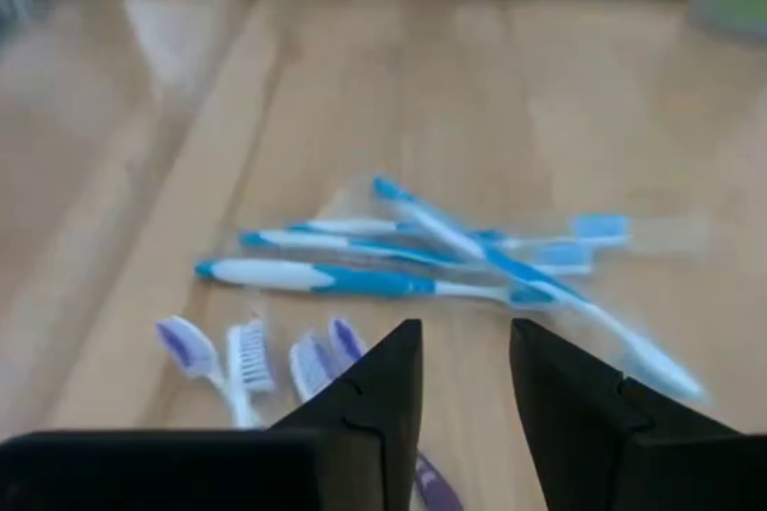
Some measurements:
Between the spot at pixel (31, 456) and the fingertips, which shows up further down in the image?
the spot at pixel (31, 456)

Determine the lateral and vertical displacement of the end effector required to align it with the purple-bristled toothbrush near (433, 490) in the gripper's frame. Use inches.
left: 0.2; down: 3.3

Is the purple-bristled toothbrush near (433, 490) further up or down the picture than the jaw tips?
down

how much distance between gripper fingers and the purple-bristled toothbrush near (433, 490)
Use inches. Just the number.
3.5

